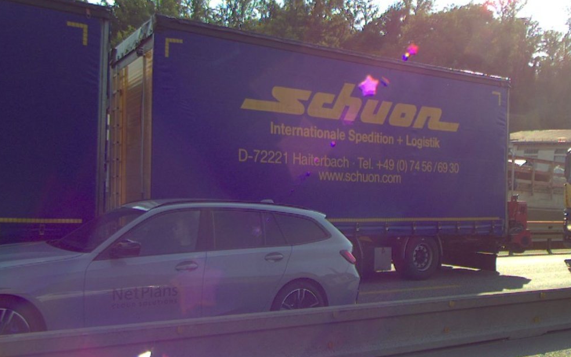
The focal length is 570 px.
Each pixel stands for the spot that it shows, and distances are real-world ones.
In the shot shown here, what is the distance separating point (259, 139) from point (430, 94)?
3.93 metres

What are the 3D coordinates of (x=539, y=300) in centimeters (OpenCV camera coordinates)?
(303, 140, 682)

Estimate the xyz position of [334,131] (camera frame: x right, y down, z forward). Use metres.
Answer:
(0.84, -0.78, 9.95)

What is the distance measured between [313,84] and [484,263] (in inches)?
228

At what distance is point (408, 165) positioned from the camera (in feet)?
35.6

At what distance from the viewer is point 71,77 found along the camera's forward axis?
7.67 meters

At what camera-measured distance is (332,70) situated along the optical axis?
32.7ft

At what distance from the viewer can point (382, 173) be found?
34.5ft

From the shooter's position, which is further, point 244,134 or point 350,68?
point 350,68

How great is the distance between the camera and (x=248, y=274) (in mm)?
5574

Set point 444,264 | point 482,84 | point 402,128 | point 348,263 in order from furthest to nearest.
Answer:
point 444,264 → point 482,84 → point 402,128 → point 348,263

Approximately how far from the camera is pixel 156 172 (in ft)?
27.2

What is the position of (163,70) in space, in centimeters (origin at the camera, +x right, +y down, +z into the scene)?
(-177, -150, 830)

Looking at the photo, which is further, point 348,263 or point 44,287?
point 348,263

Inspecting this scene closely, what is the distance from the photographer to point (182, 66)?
8.52 meters

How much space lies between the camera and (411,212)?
10917mm

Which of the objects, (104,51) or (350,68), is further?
(350,68)

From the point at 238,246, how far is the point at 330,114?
480 cm

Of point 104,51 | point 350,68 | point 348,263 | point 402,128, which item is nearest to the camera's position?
point 348,263

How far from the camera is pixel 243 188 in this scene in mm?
8972

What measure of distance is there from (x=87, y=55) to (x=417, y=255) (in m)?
6.99

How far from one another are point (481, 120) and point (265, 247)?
7.73 metres

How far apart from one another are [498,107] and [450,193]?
2.22m
